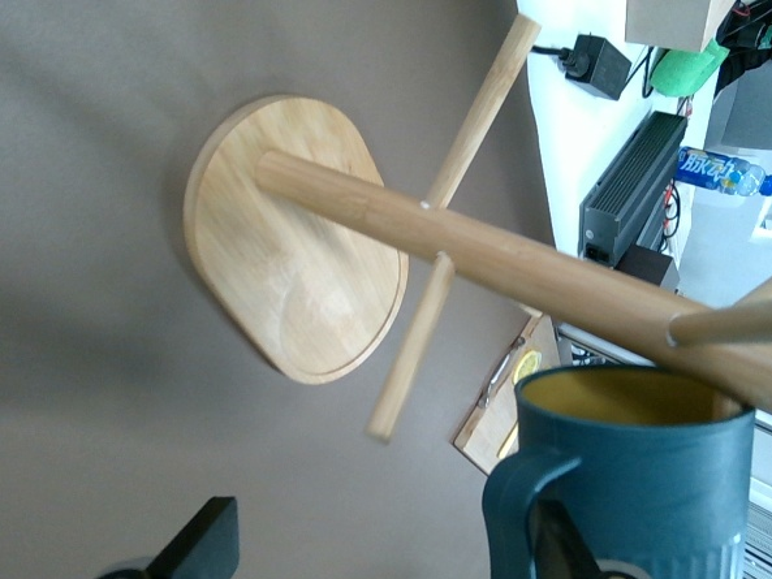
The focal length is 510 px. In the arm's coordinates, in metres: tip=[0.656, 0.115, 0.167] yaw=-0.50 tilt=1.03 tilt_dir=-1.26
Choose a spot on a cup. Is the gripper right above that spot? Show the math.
Cup: pixel (651, 495)
Where the gripper would land: (129, 304)
Error right in the image: about 0.043 m
Error up in the image: about 0.019 m (as if seen from straight overhead; perspective puts the point's pixel below the landing spot)
Image right, in the arm's axes = (cos(yaw), sin(yaw)) = (cos(-0.50), sin(-0.50)) = (0.878, -0.479)
Image up, in the arm's axes = (-sin(yaw), cos(yaw)) = (0.479, 0.878)
Move = error right * image right + error up * image up = 0.043 * (0.878, -0.479) + 0.019 * (0.479, 0.878) = (0.047, -0.004) m
Target = tip + move = (0.656, 0.115) + (0.047, -0.004) = (0.703, 0.111) m
Length of the move = sqrt(0.047^2 + (-0.004)^2) = 0.047 m
Lined up (within 0.02 m)? 0.047 >= 0.02, so no
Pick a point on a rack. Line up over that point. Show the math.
Rack: pixel (293, 260)
Where the gripper would land: (129, 304)
Error right in the image: about 0.094 m
Error up in the image: about -0.024 m (as if seen from straight overhead; perspective puts the point's pixel above the landing spot)
Image right, in the arm's axes = (cos(yaw), sin(yaw)) = (cos(-0.50), sin(-0.50)) = (0.878, -0.479)
Image up, in the arm's axes = (-sin(yaw), cos(yaw)) = (0.479, 0.878)
Move = error right * image right + error up * image up = 0.094 * (0.878, -0.479) + (-0.024) * (0.479, 0.878) = (0.071, -0.066) m
Target = tip + move = (0.656, 0.115) + (0.071, -0.066) = (0.727, 0.049) m
Length of the move = sqrt(0.071^2 + (-0.066)^2) = 0.097 m
Lined up before the move (within 0.02 m)? 0.097 >= 0.02, so no
